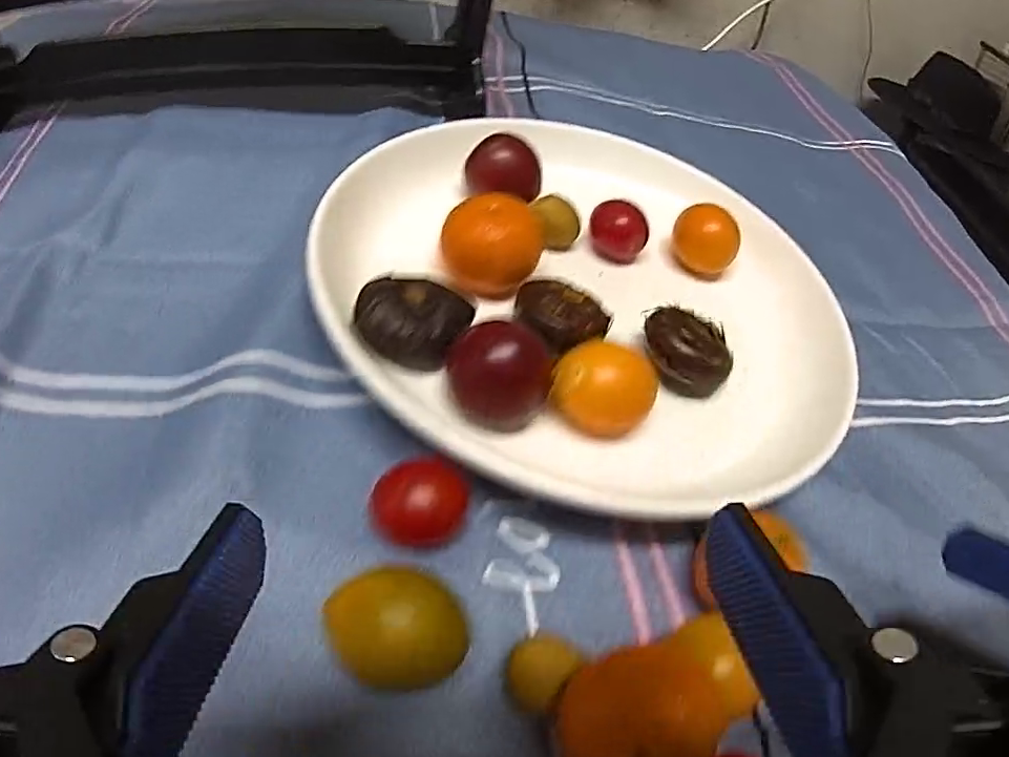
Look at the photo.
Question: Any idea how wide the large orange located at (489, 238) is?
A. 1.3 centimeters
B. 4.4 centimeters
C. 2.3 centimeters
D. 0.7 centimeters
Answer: B

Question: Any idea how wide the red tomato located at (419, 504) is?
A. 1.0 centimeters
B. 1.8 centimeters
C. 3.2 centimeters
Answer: C

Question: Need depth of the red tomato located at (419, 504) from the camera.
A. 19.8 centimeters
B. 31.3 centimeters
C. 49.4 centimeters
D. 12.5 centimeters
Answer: A

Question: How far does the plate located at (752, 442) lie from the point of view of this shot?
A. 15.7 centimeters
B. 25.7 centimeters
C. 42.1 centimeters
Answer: B

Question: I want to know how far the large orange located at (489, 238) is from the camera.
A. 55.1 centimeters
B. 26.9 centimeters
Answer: B

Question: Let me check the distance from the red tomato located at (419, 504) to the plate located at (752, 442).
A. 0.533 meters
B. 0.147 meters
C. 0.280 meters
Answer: B

